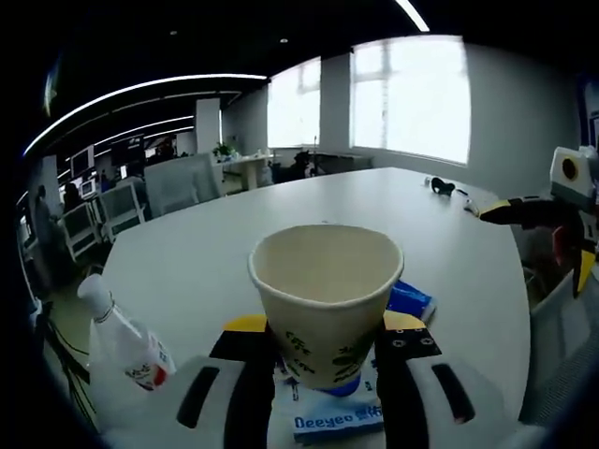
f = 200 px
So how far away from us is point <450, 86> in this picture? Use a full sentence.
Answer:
The camera sees point <450, 86> at a depth of 1.473 metres.
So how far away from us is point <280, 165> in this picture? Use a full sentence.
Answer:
The camera sees point <280, 165> at a depth of 2.710 metres.
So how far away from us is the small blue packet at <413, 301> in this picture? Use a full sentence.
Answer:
The camera sees the small blue packet at <413, 301> at a depth of 0.252 metres.
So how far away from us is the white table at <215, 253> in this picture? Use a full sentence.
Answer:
The camera sees the white table at <215, 253> at a depth of 0.437 metres.
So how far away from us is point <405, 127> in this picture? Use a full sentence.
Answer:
The camera sees point <405, 127> at a depth of 2.124 metres.
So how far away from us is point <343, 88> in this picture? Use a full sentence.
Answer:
The camera sees point <343, 88> at a depth of 2.435 metres.
